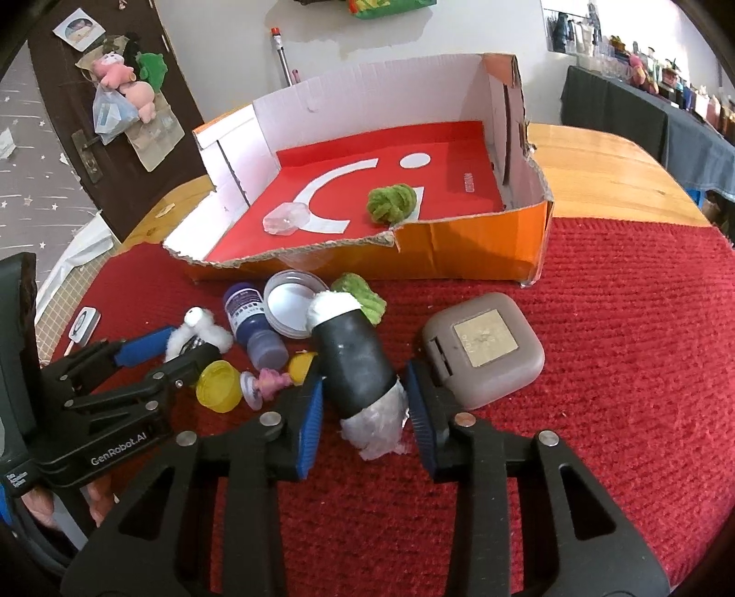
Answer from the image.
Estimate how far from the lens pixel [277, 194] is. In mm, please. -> 293 mm.
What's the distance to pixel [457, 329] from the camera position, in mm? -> 119 mm.
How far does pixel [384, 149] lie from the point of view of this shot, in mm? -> 292 mm.
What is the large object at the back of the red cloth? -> an open cardboard box
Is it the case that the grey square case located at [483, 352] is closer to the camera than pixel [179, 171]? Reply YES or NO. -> YES.
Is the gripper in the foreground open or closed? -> partly open
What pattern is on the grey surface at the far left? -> small white stars
